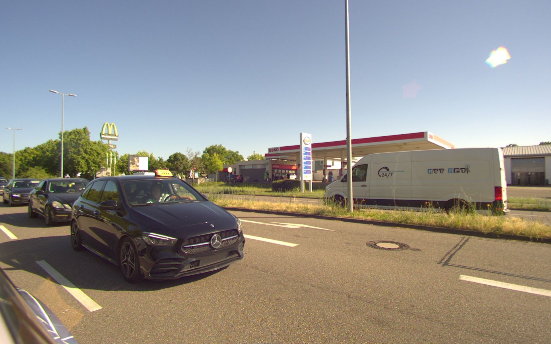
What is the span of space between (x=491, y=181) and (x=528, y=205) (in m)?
1.09

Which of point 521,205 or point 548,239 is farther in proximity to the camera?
point 521,205

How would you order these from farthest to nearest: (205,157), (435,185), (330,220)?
(205,157), (435,185), (330,220)

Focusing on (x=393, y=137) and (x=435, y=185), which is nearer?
(x=435, y=185)

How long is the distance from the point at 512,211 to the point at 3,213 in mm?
19484

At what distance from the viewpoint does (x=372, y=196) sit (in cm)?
1152

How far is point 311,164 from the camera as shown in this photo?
106 ft

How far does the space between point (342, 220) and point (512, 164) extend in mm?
5435

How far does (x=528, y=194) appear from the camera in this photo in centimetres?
847

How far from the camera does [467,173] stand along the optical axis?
374 inches

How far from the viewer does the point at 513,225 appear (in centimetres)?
671

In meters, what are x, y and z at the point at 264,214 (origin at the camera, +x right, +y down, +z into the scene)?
(-0.26, 1.63, 11.00)

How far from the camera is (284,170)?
5840 cm

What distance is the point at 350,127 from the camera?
9837 millimetres

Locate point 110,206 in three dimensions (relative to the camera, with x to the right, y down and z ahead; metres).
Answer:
(-2.47, 0.53, 4.40)

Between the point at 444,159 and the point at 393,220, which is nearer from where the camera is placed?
the point at 393,220

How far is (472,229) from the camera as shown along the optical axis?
7.07 m

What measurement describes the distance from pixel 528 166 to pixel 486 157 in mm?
1045

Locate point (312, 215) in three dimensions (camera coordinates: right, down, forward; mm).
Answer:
(1451, 1502, 9937)

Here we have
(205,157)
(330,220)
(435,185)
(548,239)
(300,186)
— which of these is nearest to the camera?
(548,239)

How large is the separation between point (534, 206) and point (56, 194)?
14.8 meters

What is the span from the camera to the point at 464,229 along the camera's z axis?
7.10 metres

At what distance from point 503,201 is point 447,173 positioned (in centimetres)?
172
